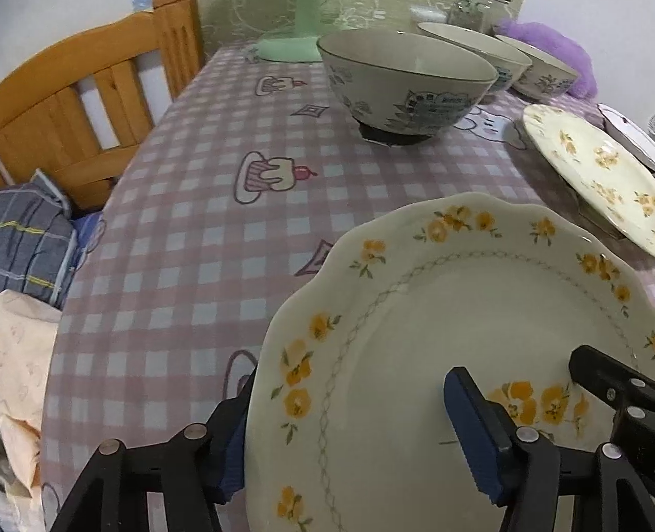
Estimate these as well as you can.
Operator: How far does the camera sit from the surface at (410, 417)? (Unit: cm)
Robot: 10.6
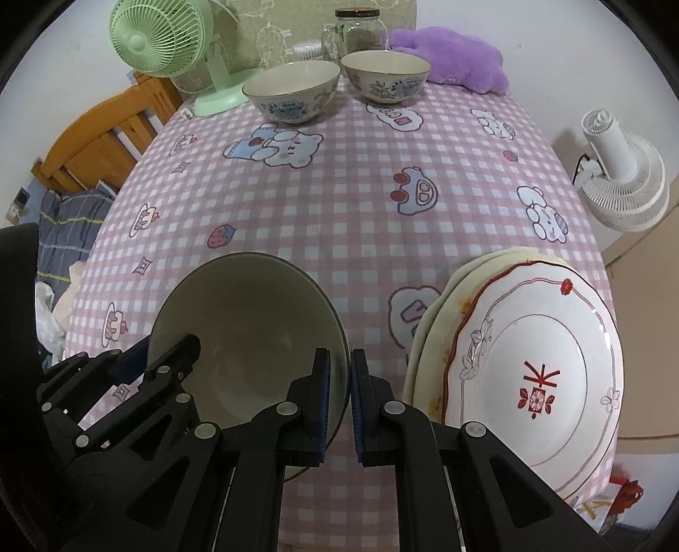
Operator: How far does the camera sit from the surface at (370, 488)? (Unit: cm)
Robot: 15.0
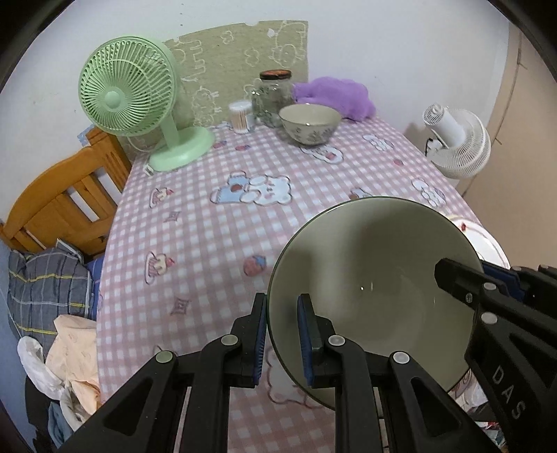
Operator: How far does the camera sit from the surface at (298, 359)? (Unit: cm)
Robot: 9.4
